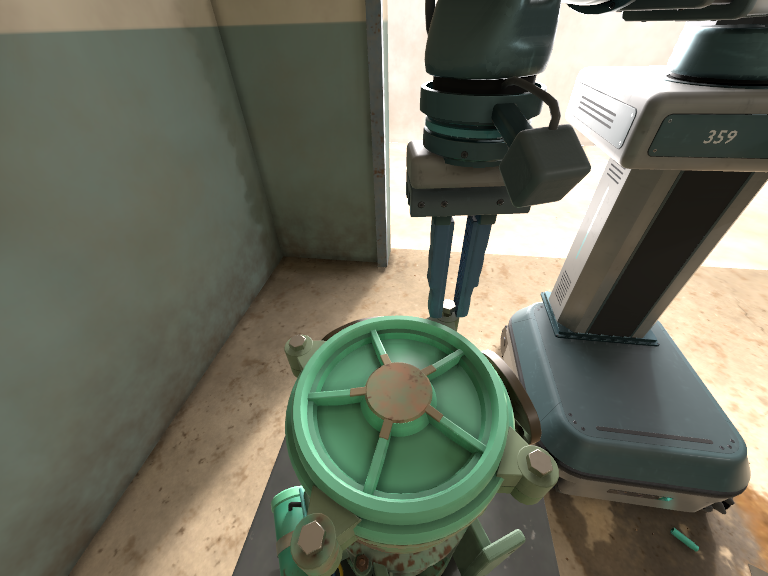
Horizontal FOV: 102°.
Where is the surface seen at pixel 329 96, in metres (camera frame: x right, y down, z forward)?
(-0.212, -0.745, 1.214)

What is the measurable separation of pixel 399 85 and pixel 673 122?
319.4 centimetres

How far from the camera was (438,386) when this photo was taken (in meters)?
0.245

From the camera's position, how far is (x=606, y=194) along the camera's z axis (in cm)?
74.8

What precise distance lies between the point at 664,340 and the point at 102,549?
1.634m

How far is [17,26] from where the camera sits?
593 millimetres

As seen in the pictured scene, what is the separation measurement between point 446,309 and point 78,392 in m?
0.944

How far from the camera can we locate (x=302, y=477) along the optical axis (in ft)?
0.648

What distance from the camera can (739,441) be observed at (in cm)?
70.6

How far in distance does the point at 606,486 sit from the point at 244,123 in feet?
5.640

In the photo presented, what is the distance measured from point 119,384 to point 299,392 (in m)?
0.924

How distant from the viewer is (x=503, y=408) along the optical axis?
217 mm

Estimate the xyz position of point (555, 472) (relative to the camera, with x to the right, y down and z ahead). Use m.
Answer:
(0.106, 0.114, 0.193)

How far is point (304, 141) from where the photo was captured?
52.72 inches

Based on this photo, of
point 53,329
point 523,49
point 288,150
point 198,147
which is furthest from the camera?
point 288,150

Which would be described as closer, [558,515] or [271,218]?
[558,515]

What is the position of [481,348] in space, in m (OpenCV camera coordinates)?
(0.389, 0.241, 1.244)

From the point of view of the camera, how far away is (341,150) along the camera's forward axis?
1341 mm

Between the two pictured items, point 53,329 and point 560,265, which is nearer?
point 53,329

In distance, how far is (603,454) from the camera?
2.342 ft

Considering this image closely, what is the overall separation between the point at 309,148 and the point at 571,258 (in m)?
1.107

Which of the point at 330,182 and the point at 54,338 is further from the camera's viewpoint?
the point at 330,182

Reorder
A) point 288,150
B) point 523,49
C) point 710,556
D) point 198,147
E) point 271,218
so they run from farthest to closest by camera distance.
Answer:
point 271,218
point 288,150
point 198,147
point 710,556
point 523,49
